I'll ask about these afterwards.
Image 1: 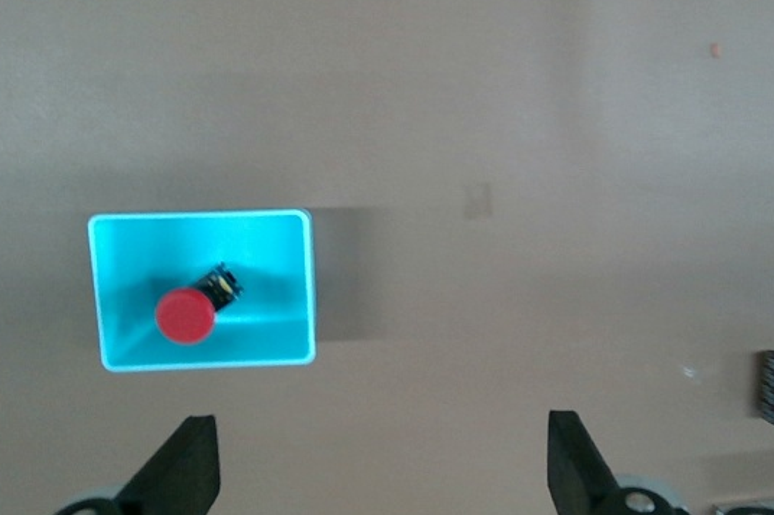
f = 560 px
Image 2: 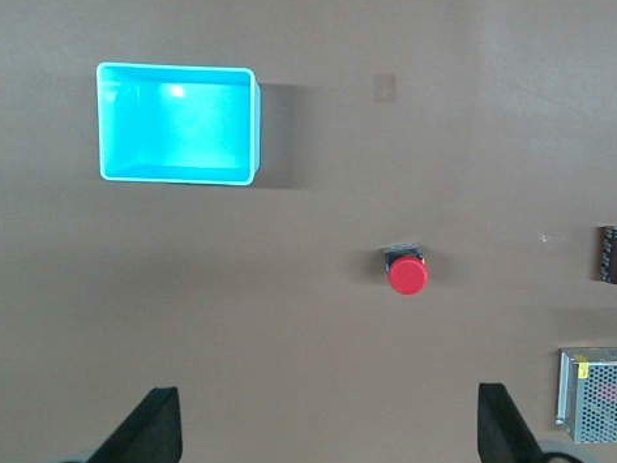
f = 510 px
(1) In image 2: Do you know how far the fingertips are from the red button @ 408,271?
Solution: 331 mm
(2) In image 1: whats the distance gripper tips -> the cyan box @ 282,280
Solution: 305 mm
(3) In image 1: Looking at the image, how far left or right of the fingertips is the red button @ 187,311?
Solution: 146 mm left
